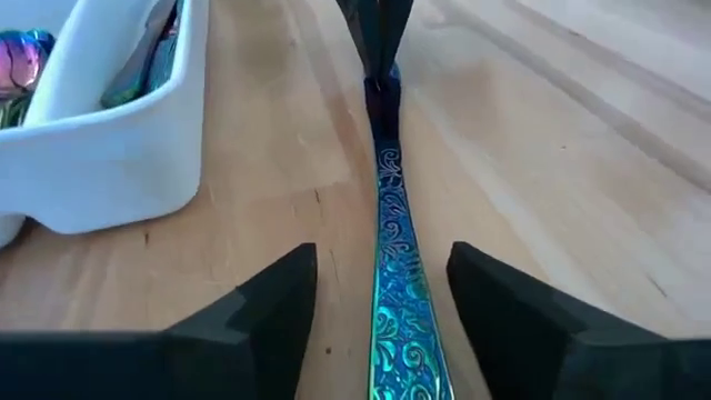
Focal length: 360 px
The lateral shift required before the jaws line up with the translucent plastic tray seen at (123,146) is 7.8 cm left.
The fingertips would come level with the translucent plastic tray seen at (123,146) after a forward move of 1.0 cm.
